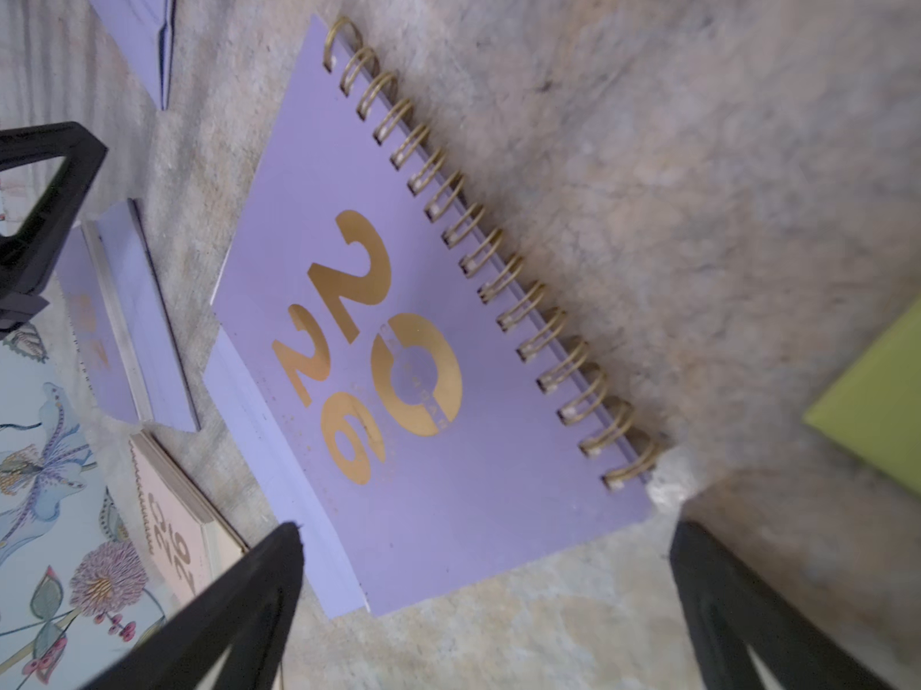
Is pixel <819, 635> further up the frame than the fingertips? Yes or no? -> No.
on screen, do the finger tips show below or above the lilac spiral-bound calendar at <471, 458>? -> In the image, the finger tips are below the lilac spiral-bound calendar at <471, 458>.
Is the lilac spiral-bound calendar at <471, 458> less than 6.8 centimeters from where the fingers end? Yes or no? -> Yes
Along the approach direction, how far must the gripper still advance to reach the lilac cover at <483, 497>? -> I'd say 0.9 inches.
